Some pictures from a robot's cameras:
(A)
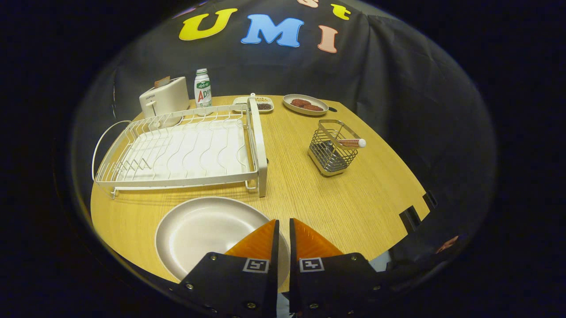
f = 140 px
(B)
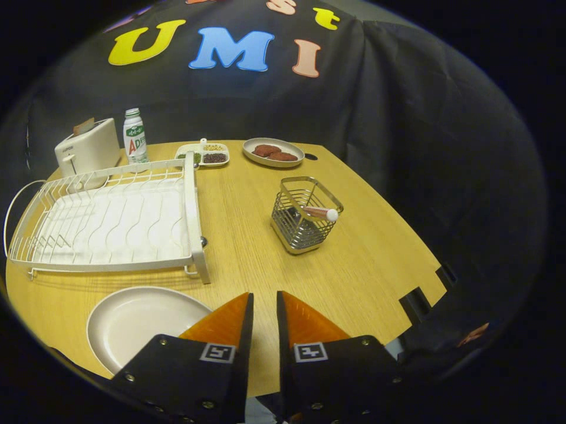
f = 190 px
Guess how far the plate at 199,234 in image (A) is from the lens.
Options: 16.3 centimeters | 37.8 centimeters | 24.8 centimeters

16.3 centimeters

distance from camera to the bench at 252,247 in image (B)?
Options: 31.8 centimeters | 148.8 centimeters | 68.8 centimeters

31.8 centimeters

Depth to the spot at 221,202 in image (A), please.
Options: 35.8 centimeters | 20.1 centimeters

20.1 centimeters

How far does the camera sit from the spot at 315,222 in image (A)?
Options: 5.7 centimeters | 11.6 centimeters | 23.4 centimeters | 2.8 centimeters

23.4 centimeters

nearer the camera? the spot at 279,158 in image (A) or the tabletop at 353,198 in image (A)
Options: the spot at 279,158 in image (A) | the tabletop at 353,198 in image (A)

the tabletop at 353,198 in image (A)

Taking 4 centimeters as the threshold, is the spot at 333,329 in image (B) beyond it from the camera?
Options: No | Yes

Yes

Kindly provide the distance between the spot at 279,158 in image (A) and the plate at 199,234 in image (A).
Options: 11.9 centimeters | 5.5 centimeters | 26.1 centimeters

26.1 centimeters

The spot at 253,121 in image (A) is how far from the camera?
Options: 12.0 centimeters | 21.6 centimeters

21.6 centimeters

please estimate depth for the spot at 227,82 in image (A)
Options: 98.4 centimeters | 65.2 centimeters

65.2 centimeters

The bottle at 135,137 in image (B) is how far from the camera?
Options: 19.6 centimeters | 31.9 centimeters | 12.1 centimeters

31.9 centimeters

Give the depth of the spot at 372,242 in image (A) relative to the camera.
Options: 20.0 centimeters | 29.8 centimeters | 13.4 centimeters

20.0 centimeters

